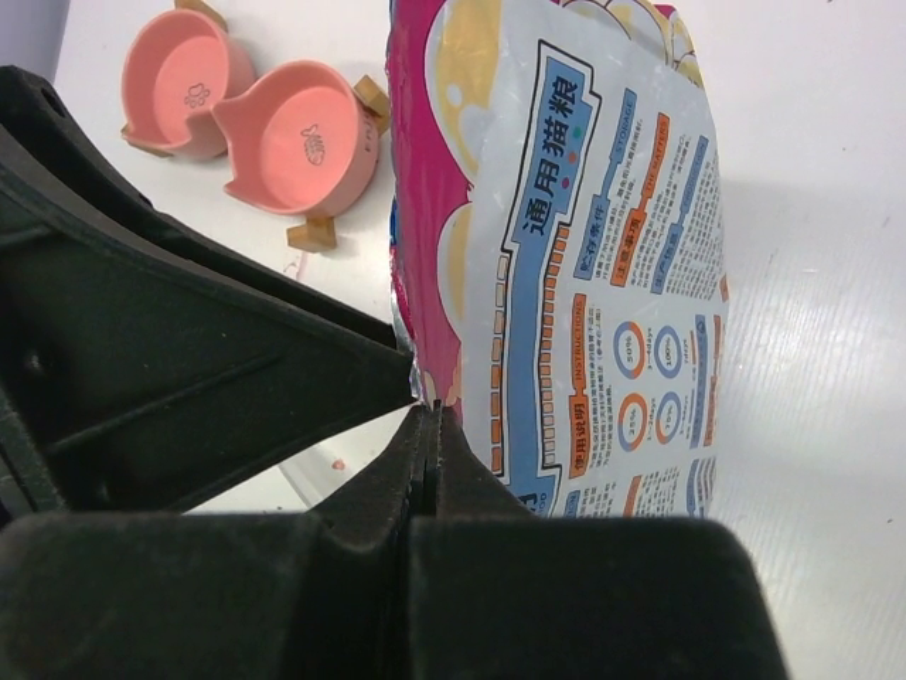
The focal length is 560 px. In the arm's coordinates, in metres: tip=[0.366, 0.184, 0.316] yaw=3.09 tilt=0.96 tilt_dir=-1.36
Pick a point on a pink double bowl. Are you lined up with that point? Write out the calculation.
Pink double bowl: at (297, 131)
Where the gripper would land if lowered vertically: (471, 408)
Offset right in the picture ≈ -0.241 m
Offset up in the picture ≈ 0.226 m
Picture right, in the arm's axes = (cos(yaw), sin(yaw)) = (cos(3.09), sin(3.09)) = (-0.999, 0.052)
Picture up, in the arm's axes = (-sin(yaw), cos(yaw)) = (-0.052, -0.999)
Move = offset right * picture right + offset up * picture up = -0.241 * (-0.999, 0.052) + 0.226 * (-0.052, -0.999) = (0.229, -0.238) m
Target = tip + move = (0.366, 0.184) + (0.229, -0.238) = (0.595, -0.054) m
Length of the move = sqrt(0.229^2 + (-0.238)^2) = 0.330 m
Lined up (within 0.02 m)? 0.330 >= 0.02, so no
